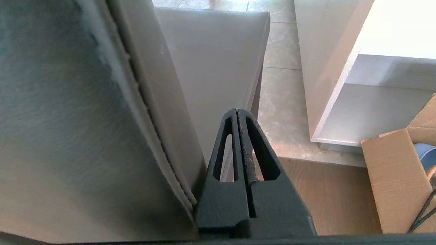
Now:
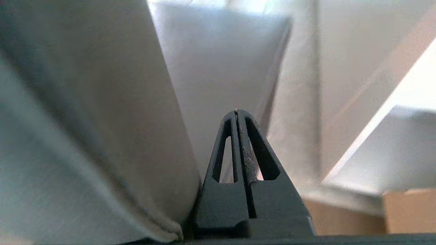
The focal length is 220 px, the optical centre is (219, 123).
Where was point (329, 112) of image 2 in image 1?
[312, 83]
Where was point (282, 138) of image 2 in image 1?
[274, 114]
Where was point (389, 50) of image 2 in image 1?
[350, 17]
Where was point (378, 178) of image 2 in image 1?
[356, 133]
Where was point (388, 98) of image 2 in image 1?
[351, 49]
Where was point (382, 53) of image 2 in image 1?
[345, 21]
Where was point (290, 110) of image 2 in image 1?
[279, 92]
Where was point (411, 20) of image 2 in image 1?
out of view
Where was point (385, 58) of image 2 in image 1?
[347, 23]
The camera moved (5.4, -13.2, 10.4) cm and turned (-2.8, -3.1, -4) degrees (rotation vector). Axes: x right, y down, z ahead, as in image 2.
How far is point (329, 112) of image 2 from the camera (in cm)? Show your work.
Same point in image 1: (312, 83)
Lens distortion: small
Without the rotation = (312, 83) rotated by (2.8, 3.1, 4) degrees = (330, 78)
Shift in y = 78 − 112 = -34 px
Pixels from centre = 78 − 123 = -45 px
Depth = (focal length × move down − pixels from centre × move ahead) ÷ shift = (220 × (-13.2) − (-45) × 10.4) ÷ (-34) = (-2904 − (-468)) ÷ (-34) = -2436 ÷ (-34) = 71.6 cm
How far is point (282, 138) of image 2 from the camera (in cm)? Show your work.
Same point in image 1: (274, 114)
Lens distortion: small
Without the rotation = (274, 114) rotated by (2.8, 3.1, 4) degrees = (288, 107)
Shift in y = 107 − 138 = -31 px
Pixels from centre = 107 − 123 = -16 px
Depth = (focal length × move down − pixels from centre × move ahead) ÷ shift = (220 × (-13.2) − (-16) × 10.4) ÷ (-31) = (-2904 − (-166.4)) ÷ (-31) = -2737.6 ÷ (-31) = 88.3 cm
